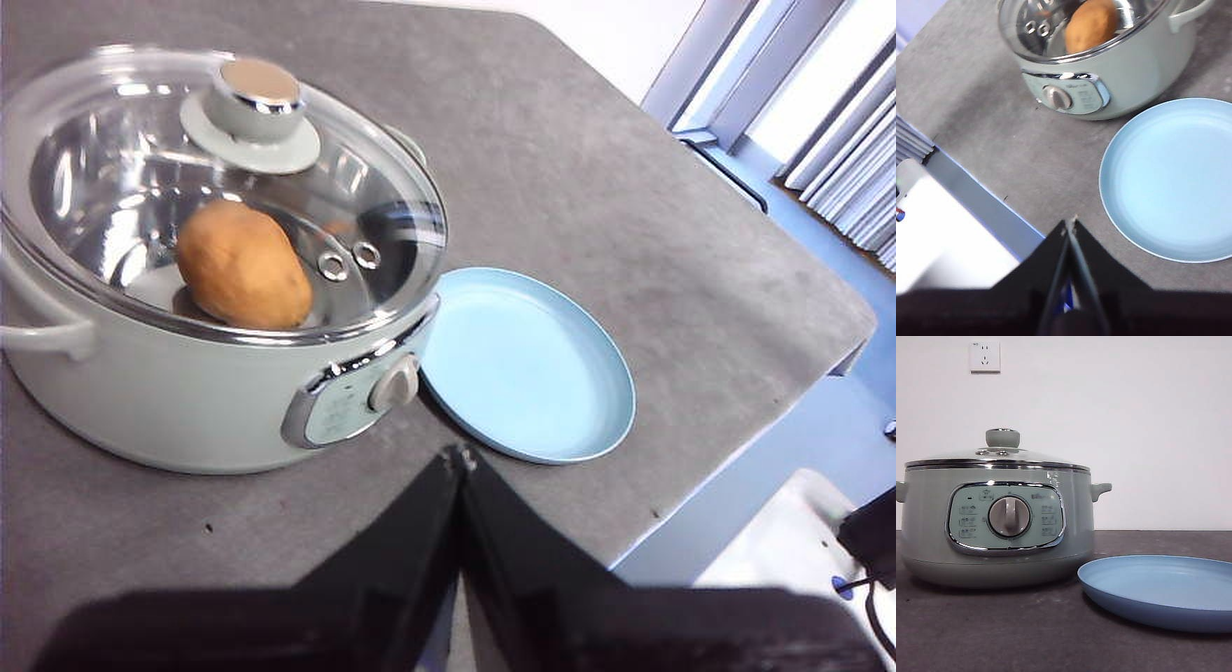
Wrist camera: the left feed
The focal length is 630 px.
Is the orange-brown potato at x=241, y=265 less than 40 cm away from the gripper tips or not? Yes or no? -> Yes.
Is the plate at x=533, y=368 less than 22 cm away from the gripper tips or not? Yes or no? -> No.
